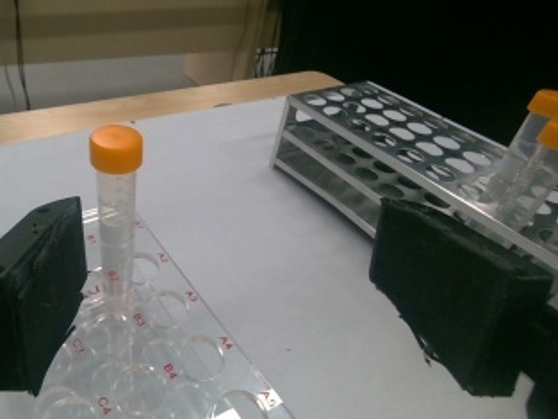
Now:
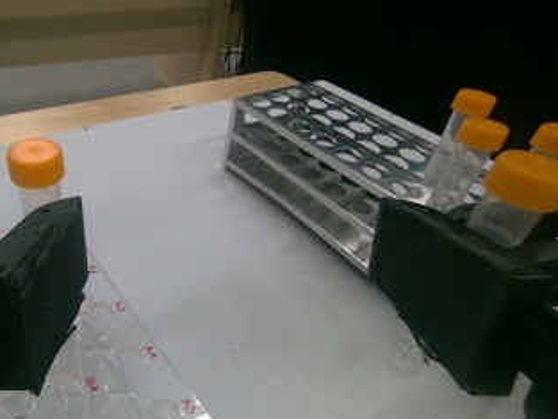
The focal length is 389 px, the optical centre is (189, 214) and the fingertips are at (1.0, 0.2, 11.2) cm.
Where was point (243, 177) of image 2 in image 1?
[292, 175]
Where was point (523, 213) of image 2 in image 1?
out of view
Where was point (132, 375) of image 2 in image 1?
[206, 364]
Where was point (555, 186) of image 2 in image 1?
out of view
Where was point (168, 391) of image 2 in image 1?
[245, 382]
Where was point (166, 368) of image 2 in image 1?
[243, 359]
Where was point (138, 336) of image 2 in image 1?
[211, 326]
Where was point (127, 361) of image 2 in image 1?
[201, 350]
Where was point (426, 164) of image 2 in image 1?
[494, 169]
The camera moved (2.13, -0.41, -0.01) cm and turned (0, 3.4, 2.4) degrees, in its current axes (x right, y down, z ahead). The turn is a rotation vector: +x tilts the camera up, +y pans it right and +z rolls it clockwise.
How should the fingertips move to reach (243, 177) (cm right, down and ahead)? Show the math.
In image 1: (292, 175)
Lens distortion: small
Corrected for the turn = (292, 175) rotated by (0, -3.4, -2.4) degrees = (266, 172)
Shift in x = 266 - 243 = 23 px
Pixels from centre = 266 - 189 = 77 px
Depth = (focal length * move right - pixels from centre * move ahead) / shift = (389 * 2.13 - 77 * (-0.01)) / 23 = (828.57 - (-0.77)) / 23 = 829.34 / 23 = 36.1 cm
Right of the camera = (x - centre x) * depth / focal length = (243 - 189) * 36.1 / 389 = 5.0 cm
Down from the camera = (y - centre y) * depth / focal length = (177 - 214) * 36.1 / 389 = -3.4 cm
From the fingertips = (right, down, depth) - fingertips = (5.0, -3.4, 36.1) - (1.0, 0.2, 11.2) = (4.0, -3.6, 24.9) cm
If I closed now, would that point be between the fingertips? no
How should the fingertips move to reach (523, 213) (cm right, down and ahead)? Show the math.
In image 1: out of view, so can't triangulate
Depth by eye ≈ 11.8 cm
Right of the camera ≈ 10.3 cm
Down from the camera ≈ 0.0 cm
From the fingertips = (right, down, depth) - fingertips = (10.3, 0.0, 11.8) - (1.0, 0.2, 11.2) = (9.3, -0.2, 0.6) cm
If I closed now, would that point be between the fingertips? no
